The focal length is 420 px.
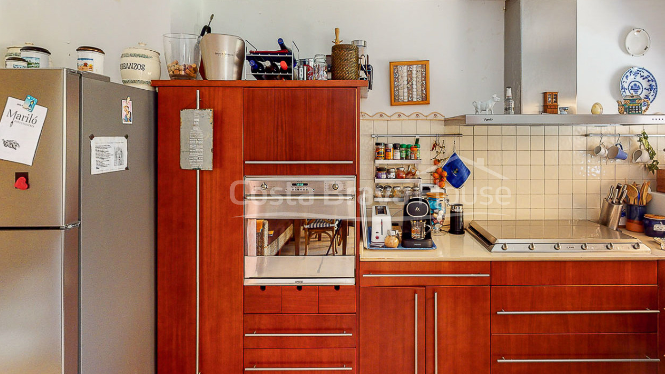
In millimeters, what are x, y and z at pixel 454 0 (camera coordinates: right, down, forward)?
(846, -1282, 2854)

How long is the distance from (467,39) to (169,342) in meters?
2.62

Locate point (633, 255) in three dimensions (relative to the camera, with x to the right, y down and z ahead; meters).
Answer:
(1.61, 0.37, 2.13)

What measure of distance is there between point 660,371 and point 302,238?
206 centimetres

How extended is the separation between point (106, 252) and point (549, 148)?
2712 millimetres

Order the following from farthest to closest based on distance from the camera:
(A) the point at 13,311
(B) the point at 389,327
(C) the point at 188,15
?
1. (C) the point at 188,15
2. (B) the point at 389,327
3. (A) the point at 13,311

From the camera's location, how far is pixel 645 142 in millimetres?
2769

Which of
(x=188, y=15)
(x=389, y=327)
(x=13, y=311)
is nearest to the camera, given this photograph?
(x=13, y=311)

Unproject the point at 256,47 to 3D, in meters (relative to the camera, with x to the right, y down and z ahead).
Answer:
(-0.51, -0.94, 2.91)

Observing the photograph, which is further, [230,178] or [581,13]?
[581,13]

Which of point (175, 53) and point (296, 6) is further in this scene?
point (296, 6)

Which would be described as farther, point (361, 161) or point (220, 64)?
point (361, 161)

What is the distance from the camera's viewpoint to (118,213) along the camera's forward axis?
6.72 feet

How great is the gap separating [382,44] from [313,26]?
1.57ft

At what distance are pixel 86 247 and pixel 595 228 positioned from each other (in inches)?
108

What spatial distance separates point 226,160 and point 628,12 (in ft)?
9.39

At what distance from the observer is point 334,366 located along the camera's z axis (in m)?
2.27

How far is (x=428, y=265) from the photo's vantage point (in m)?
2.22

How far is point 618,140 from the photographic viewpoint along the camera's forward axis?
9.18 ft

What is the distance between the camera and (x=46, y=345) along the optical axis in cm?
177

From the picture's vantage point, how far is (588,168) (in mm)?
2825

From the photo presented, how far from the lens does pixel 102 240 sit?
194 centimetres

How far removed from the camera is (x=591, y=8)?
2795 millimetres
